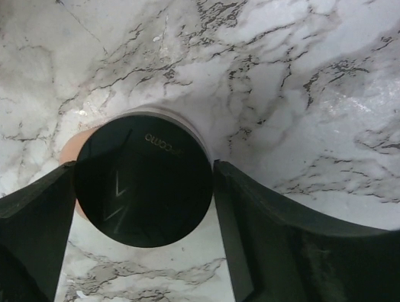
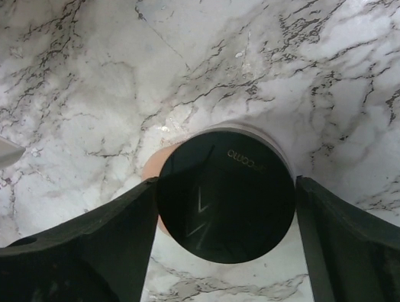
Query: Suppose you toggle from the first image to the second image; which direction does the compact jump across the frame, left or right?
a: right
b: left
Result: a
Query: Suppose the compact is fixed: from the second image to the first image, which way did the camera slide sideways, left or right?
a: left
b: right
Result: b
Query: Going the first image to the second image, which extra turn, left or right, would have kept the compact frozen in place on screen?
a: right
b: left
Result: a
